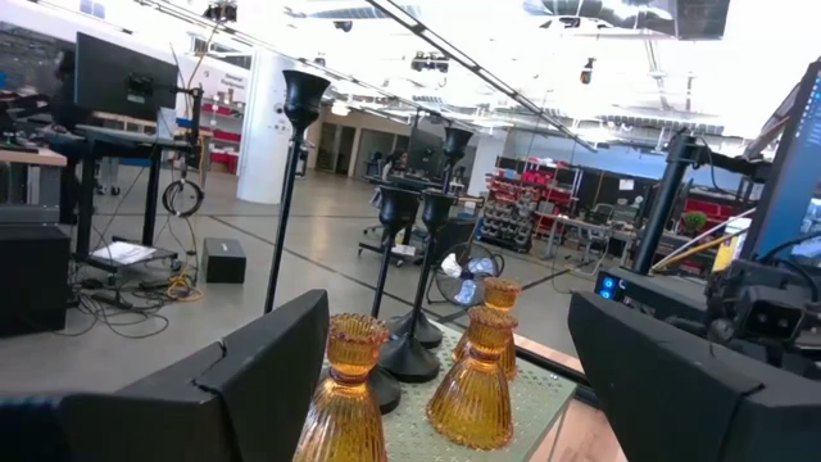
Looking at the image, is the amber holders at (473, 372) situated on the gripper's left or right?
a) right b) left
a) right
In the gripper's frame of reference, is the amber holders at (473, 372) up or down from the jaws' axis, and how much?
a) 5.9 inches down b) 5.9 inches up
a) 5.9 inches down
From where this photo was taken, how far away is the amber holders at (473, 372)?
a) 5.9 inches b) 12.3 inches
b) 12.3 inches
